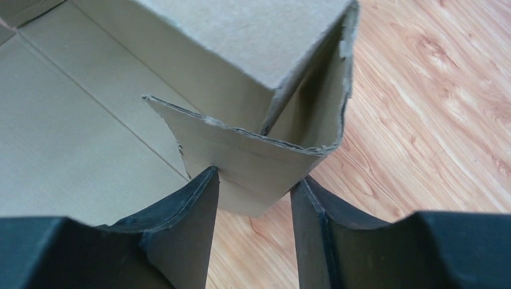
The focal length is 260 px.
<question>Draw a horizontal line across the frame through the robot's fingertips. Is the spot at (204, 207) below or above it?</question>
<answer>below</answer>
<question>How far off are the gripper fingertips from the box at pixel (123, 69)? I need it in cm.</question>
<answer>19.4</answer>
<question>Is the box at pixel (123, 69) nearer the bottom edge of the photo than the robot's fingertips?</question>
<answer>no</answer>
